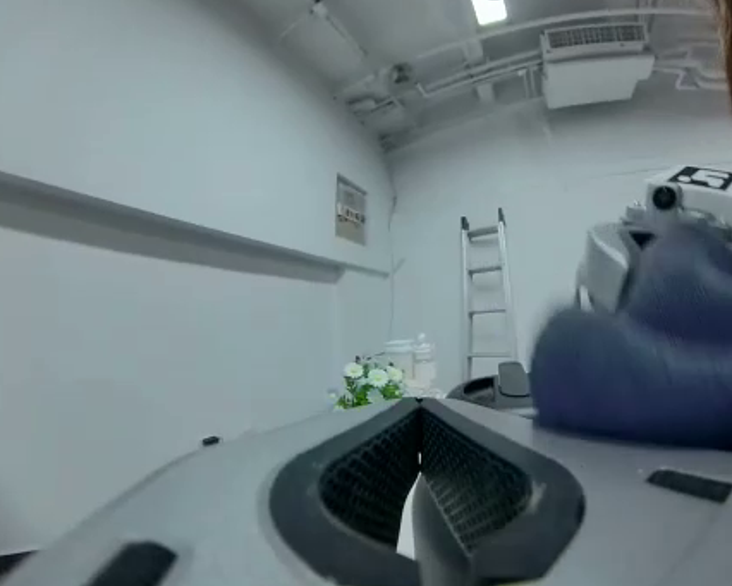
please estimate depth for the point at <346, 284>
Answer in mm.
roughly 2126 mm
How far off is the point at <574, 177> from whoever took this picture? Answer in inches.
roughly 66.2 in
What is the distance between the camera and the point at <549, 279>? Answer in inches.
roughly 70.2 in
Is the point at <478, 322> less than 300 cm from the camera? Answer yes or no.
yes
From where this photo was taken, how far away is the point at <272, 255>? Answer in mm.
roughly 1644 mm
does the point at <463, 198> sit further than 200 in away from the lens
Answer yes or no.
no
